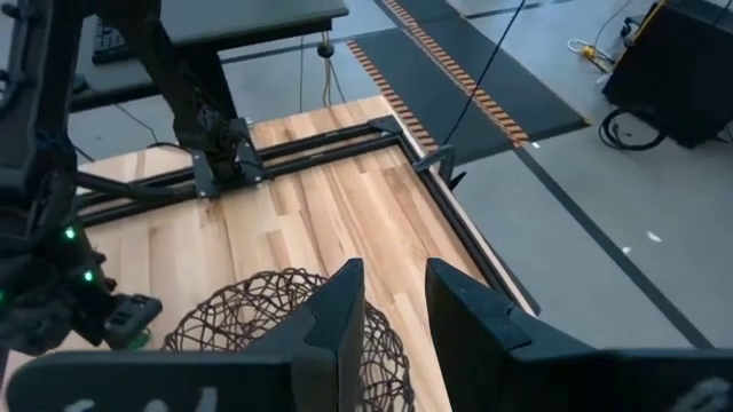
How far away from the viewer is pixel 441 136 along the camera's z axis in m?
2.163

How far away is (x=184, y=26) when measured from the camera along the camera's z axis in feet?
2.997

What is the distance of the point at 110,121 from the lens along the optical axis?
84.57 inches

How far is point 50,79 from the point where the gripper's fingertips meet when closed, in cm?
42.4

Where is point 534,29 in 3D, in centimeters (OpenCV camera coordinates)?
(138.1, -143.9, 298.8)

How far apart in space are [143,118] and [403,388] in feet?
7.485

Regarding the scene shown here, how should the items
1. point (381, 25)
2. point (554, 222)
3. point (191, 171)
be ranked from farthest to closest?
point (381, 25), point (554, 222), point (191, 171)

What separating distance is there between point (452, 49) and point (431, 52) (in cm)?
17.2

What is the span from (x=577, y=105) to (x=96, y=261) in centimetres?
263.9

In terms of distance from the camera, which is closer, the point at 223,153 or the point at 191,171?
the point at 223,153

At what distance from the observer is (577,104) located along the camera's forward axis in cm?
236.1

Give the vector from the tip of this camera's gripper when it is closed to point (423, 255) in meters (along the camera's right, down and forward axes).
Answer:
(0.096, 0.064, 0.545)

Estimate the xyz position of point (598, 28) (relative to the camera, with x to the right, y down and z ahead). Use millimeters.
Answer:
(1894, -1447, 2979)

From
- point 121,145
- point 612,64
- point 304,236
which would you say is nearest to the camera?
point 304,236

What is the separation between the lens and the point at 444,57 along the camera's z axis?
2.716 meters

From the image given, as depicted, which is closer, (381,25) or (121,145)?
(121,145)

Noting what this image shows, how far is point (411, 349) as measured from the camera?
0.555 meters

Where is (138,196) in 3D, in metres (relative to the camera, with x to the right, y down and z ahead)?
(-0.412, -0.023, 0.686)

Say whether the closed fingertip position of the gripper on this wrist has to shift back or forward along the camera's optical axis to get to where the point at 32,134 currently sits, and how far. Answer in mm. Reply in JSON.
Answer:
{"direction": "forward", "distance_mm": 239}

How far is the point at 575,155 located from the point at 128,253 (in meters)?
2.167

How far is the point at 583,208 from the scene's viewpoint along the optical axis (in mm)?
1833

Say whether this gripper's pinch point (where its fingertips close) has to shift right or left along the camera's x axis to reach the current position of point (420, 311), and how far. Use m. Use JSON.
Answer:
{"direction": "right", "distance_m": 0.082}

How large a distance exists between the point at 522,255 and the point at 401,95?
1282 mm

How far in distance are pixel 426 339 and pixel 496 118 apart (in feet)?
6.544

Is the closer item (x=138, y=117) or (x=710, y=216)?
(x=710, y=216)

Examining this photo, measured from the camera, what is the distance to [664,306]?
152.4 cm

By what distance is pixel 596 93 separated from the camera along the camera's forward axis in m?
2.438
